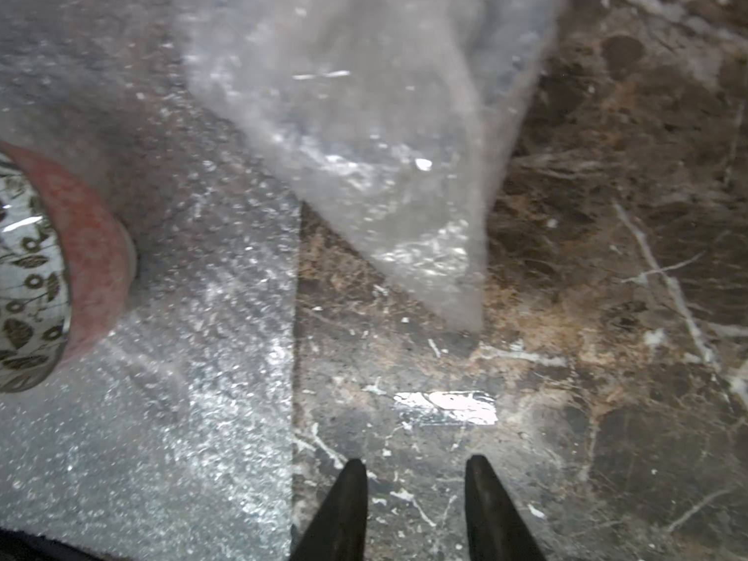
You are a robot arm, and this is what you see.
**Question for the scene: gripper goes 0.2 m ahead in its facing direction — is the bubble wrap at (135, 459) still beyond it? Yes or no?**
no

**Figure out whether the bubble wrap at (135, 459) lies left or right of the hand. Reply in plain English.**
Left, that's it.

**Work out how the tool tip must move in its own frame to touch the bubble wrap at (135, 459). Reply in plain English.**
It's 0.197 m left, 0.117 m down and 0.093 m forward in the gripper's frame.

